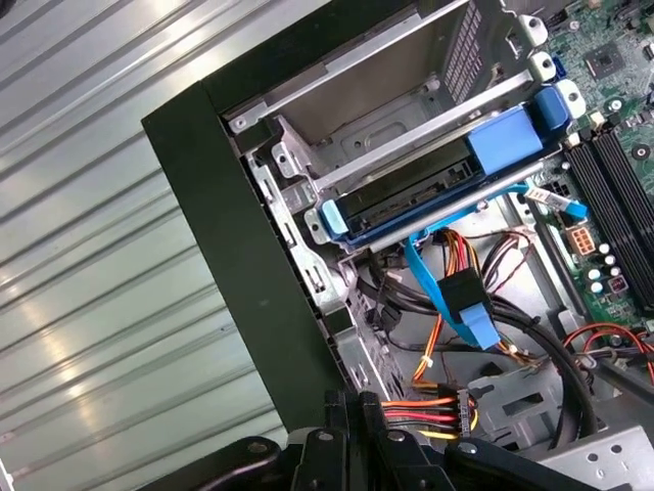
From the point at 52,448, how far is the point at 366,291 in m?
0.368

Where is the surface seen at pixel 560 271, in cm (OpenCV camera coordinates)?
(17.9, 1.6, 30.8)

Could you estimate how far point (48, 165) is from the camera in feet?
1.292

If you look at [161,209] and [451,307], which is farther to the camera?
[161,209]

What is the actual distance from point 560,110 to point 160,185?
32.9 centimetres

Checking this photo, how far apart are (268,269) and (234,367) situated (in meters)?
0.221

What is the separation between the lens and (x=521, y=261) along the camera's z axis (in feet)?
1.036

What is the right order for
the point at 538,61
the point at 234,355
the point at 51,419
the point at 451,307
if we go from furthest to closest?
1. the point at 51,419
2. the point at 234,355
3. the point at 538,61
4. the point at 451,307

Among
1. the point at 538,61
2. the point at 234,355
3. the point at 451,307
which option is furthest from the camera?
the point at 234,355

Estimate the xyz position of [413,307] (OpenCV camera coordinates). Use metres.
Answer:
(0.057, 0.037, 0.269)

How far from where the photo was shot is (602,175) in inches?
11.47

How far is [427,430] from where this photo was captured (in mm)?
178

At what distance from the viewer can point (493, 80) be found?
220mm

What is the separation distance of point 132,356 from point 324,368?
0.284 m

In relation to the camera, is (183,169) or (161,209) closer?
(183,169)

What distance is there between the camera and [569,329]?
305 millimetres

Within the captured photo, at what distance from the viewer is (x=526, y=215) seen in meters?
0.313

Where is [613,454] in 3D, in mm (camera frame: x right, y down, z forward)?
(120, 85, 167)

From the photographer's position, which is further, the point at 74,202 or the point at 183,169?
the point at 74,202

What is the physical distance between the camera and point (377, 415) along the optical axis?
12.4 cm

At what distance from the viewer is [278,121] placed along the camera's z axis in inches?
7.40

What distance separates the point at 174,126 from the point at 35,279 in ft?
1.058

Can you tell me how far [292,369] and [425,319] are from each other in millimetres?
179
